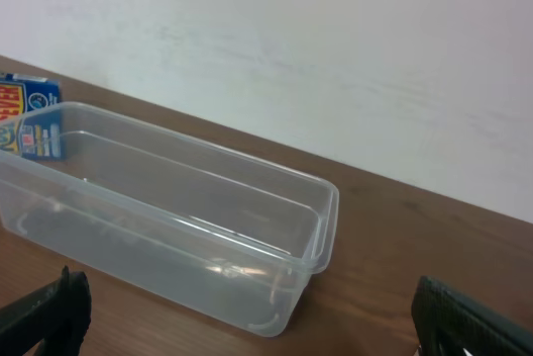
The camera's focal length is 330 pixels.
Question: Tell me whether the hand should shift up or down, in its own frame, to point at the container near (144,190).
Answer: Move down.

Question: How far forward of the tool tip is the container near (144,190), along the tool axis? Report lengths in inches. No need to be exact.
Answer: Approximately 11 inches.

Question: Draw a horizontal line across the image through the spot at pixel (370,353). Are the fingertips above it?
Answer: Yes.

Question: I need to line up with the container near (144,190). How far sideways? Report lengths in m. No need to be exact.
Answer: Approximately 0.13 metres left.

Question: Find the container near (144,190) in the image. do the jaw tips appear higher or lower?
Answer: In the image, the jaw tips appear lower than the container near (144,190).

